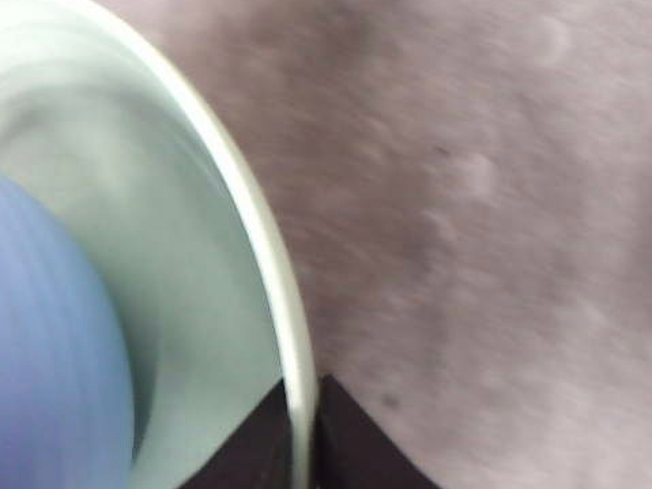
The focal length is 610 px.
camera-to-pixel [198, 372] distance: 5.8 inches
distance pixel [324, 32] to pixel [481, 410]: 5.6 inches
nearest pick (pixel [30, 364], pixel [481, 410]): pixel [30, 364]
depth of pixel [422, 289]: 7.6 inches
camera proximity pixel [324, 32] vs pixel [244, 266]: pixel [244, 266]
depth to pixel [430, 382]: 7.4 inches
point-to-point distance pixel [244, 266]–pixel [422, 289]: 2.8 inches
